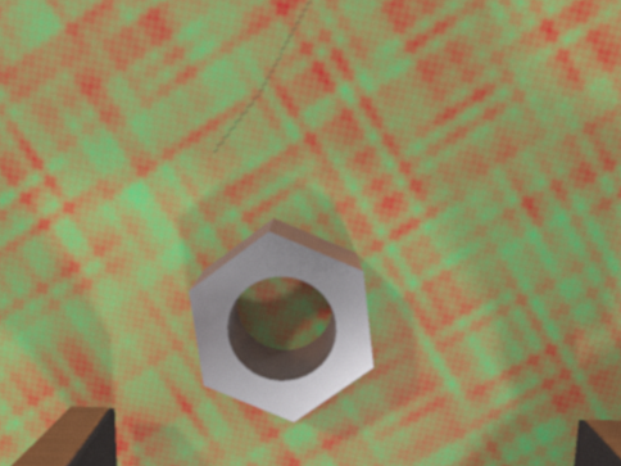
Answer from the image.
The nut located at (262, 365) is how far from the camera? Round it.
13 cm
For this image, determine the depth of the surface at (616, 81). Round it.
13 cm
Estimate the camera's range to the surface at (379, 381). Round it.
14 cm
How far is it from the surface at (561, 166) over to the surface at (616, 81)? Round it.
2 cm
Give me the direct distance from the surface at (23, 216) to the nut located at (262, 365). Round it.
6 cm
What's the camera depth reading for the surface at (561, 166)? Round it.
13 cm
